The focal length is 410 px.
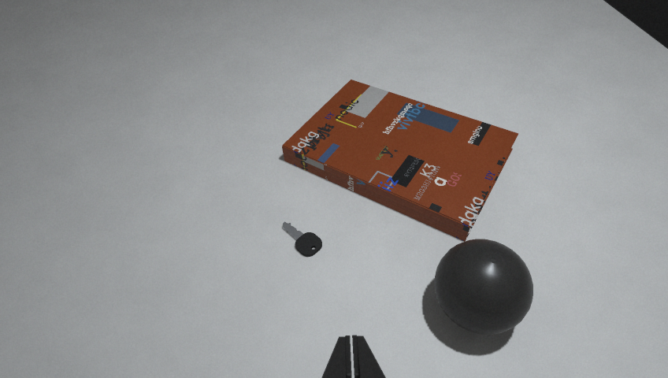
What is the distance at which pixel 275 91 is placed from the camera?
0.520 m

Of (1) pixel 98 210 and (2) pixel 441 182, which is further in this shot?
(1) pixel 98 210

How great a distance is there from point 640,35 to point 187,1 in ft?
2.334

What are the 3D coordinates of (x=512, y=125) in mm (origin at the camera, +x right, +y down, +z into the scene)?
(201, -71, 456)

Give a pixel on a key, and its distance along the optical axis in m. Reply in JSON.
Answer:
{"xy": [304, 240], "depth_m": 0.361}

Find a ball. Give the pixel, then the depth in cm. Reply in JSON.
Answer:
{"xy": [484, 287], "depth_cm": 26.1}

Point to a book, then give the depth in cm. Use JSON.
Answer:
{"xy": [404, 155], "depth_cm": 40.1}

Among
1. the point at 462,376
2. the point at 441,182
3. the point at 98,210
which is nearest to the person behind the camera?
the point at 462,376

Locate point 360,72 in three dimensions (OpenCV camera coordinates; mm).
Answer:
(35, -156, 542)

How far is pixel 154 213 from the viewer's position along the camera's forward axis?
1.293ft

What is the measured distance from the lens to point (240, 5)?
0.692 meters

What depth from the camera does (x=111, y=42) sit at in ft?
2.052

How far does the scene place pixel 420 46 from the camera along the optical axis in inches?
22.78

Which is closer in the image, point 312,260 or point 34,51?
point 312,260

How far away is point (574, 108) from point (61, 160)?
0.586 m

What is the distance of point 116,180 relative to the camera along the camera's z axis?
0.426 metres

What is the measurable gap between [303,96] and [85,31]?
0.413 metres

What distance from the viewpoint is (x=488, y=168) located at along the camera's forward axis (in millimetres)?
384

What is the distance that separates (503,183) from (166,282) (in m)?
0.326

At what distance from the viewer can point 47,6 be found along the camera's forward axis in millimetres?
725
